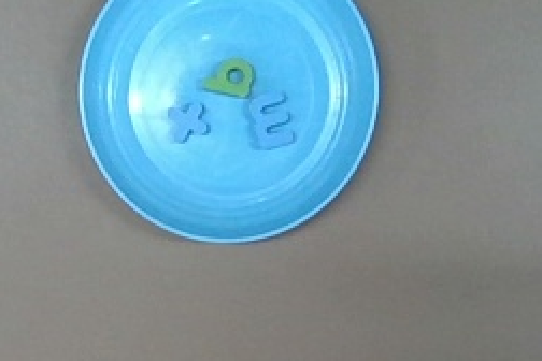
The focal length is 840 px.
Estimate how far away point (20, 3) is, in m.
0.570
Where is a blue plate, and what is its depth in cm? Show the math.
Pixel: (226, 61)
Opposite edges: (80, 90), (377, 90)
Span in pixels = 377 − 80 = 297 px
Actual span ≈ 19.7 cm
Depth = focal length × actual span / span in pixels = 840 × 19.7 / 297 = 55.7 cm
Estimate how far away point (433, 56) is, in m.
0.566
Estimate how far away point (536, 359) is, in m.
0.598
